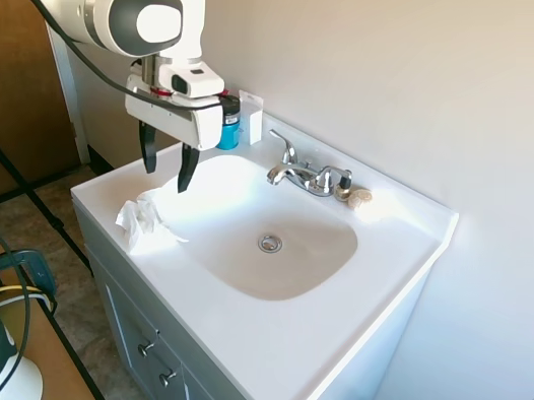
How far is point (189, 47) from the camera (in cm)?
57.4
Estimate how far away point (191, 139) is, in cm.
59.5
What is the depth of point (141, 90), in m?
0.653
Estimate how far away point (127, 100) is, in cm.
68.0
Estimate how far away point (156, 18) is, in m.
0.488
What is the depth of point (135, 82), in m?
0.654
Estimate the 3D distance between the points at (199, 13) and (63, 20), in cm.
17.7
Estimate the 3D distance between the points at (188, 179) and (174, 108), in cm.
12.1
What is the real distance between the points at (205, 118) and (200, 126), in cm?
1.4
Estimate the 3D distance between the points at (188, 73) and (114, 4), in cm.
14.3
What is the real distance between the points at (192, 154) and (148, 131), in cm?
10.1
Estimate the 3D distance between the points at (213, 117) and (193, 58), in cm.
9.1
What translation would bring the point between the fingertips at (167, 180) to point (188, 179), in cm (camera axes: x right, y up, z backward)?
4.3, 0.4, 3.6
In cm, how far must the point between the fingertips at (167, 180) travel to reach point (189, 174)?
6.3
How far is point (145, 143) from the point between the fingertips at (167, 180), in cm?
7.3
